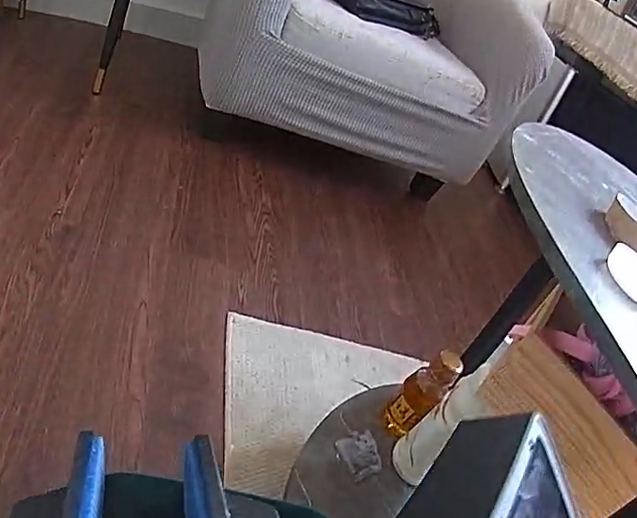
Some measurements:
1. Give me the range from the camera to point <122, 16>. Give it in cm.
Relative to the camera, point <122, 16> sits at a depth of 115.5 cm.
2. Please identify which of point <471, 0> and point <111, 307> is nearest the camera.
Checking point <471, 0> against point <111, 307>, the one with less depth is point <111, 307>.
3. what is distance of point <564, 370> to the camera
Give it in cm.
From the viewpoint of this photo, point <564, 370> is 40.4 cm away.
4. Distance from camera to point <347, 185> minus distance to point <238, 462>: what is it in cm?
The additional distance from the camera to point <347, 185>, beyond point <238, 462>, is 68.0 cm.
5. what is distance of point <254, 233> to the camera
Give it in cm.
Seen from the camera, point <254, 233> lies at a depth of 108.4 cm.
